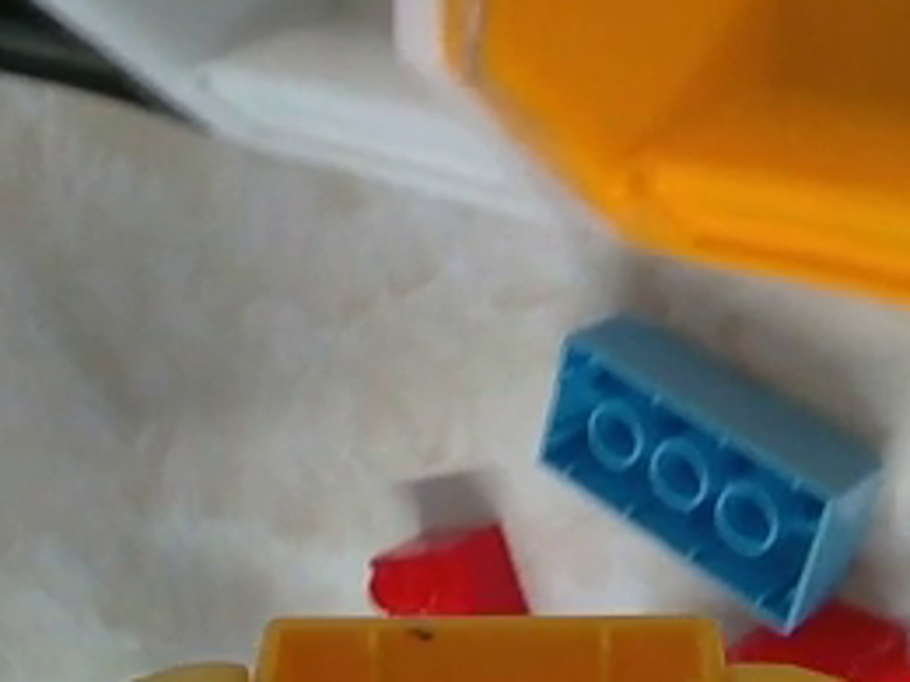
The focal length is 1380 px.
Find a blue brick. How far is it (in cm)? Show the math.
Position in the image: (698, 452)
Opposite edges: (559, 385), (853, 554)
Size in pixels = √((853 − 559)² + (554 − 385)²) = 339 px
Physical size ≈ 6.6 cm
Distance = focal length × physical size / size in pixels = 1380 × 6.6 / 339 = 26.9 cm
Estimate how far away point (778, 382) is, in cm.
27.2
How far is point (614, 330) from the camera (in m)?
0.28
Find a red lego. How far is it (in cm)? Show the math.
Position in the image: (449, 568)
Opposite edges: (372, 570), (516, 570)
Size in pixels = 516 − 372 = 144 px
Physical size ≈ 3.6 cm
Distance = focal length × physical size / size in pixels = 1380 × 3.6 / 144 = 34.5 cm
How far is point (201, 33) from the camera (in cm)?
30.8
